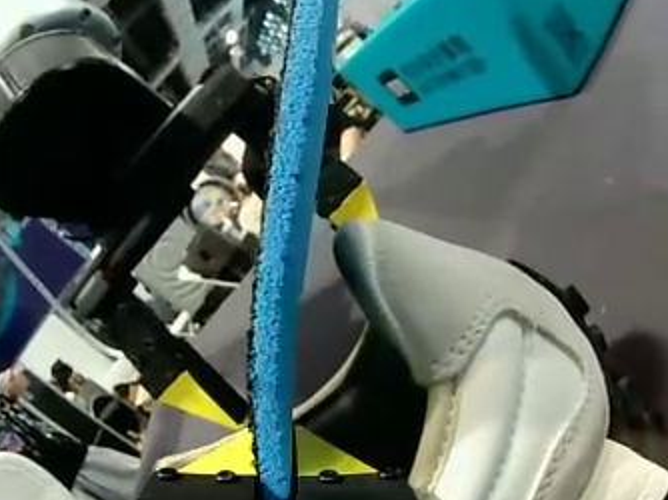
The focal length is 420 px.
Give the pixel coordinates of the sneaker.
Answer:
[503,407]

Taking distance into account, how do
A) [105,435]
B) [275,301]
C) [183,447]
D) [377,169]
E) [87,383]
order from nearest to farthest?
1. [275,301]
2. [183,447]
3. [377,169]
4. [105,435]
5. [87,383]

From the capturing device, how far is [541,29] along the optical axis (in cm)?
27.9

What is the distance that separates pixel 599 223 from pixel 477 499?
18.5 centimetres

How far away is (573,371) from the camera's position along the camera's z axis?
85mm

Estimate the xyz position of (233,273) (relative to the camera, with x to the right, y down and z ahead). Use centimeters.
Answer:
(-65.0, 14.7, 266.3)

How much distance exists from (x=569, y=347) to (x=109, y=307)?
178 mm

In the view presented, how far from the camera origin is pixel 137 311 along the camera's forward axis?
0.171 metres

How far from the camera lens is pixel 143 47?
6.171 meters

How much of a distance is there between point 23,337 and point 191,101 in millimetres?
1832

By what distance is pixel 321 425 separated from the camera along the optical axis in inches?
4.97

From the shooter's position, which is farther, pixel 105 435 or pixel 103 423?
pixel 103 423

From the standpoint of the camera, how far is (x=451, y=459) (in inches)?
3.05

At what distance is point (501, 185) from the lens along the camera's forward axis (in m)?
0.312

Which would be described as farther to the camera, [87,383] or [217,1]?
[217,1]

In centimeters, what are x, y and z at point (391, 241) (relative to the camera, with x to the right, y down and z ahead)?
(1.3, -0.2, 9.4)

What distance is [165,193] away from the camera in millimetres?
168

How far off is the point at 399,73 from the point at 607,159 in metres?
0.319
